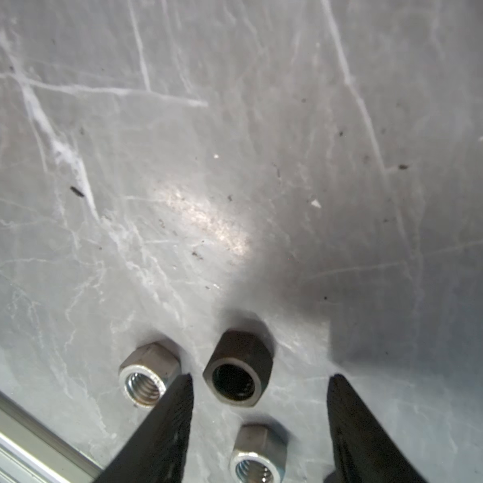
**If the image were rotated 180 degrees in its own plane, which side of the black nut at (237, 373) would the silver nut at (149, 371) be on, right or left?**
right

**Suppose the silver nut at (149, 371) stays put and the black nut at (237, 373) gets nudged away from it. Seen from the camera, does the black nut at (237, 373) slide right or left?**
right

